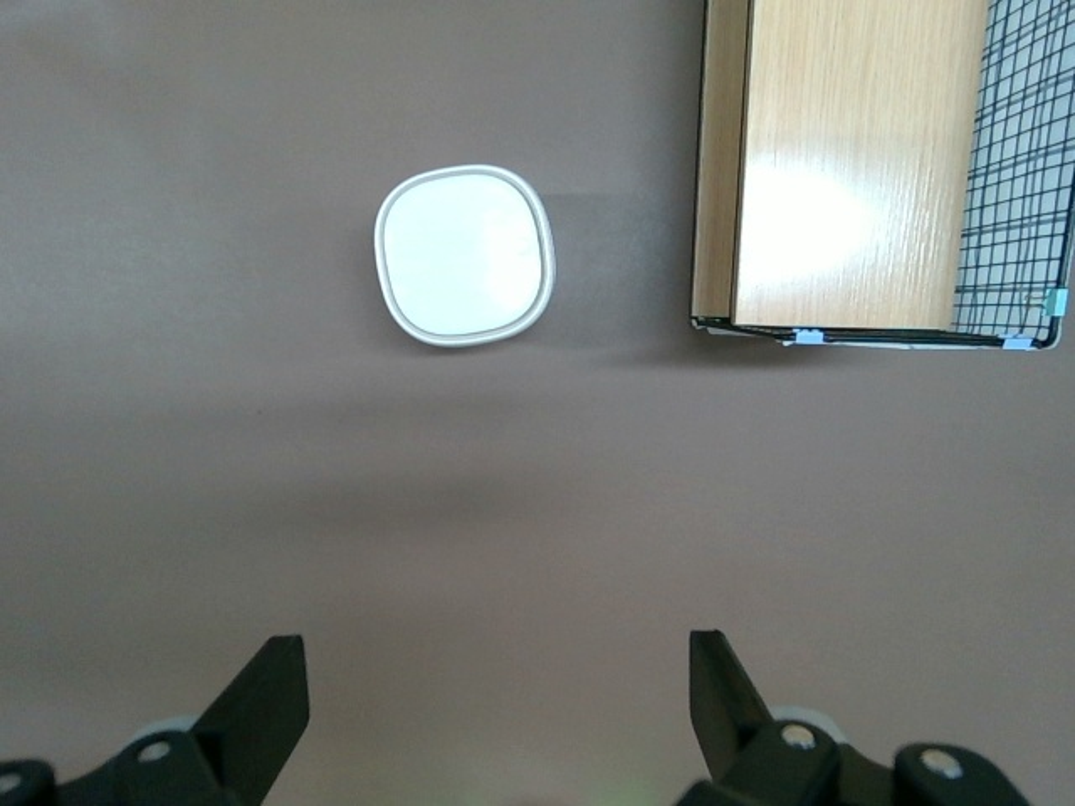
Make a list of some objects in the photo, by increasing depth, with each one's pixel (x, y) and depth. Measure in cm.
black wire basket: [1017, 244], 39.8 cm
light wooden box: [844, 143], 43.4 cm
white plastic lid: [466, 254], 48.3 cm

